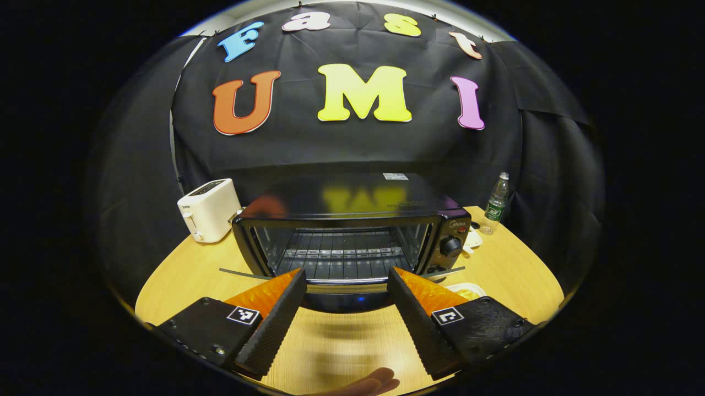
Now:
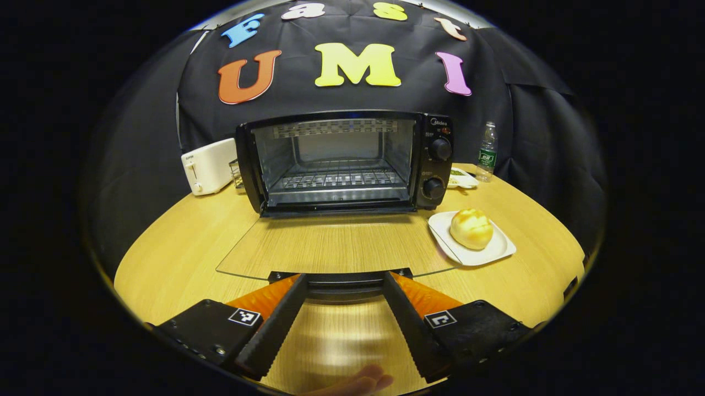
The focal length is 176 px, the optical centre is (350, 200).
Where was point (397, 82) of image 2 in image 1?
[408, 117]
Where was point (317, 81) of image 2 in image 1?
[320, 115]
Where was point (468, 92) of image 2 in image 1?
[481, 126]
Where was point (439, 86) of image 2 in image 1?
[452, 120]
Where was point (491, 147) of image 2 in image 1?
[500, 201]
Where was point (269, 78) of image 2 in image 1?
[267, 107]
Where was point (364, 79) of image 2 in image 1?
[372, 113]
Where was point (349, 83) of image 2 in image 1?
[355, 117]
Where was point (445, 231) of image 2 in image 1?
hidden
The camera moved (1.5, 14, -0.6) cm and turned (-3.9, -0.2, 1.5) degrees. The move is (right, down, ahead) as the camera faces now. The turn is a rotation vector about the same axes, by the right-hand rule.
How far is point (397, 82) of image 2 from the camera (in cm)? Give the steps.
Same point in image 1: (408, 117)
Lens distortion: too large to triangulate
Estimated depth ≈ 50.8 cm
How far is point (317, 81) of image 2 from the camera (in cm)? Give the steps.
Same point in image 1: (320, 115)
Lens distortion: too large to triangulate
Estimated depth ≈ 48.6 cm
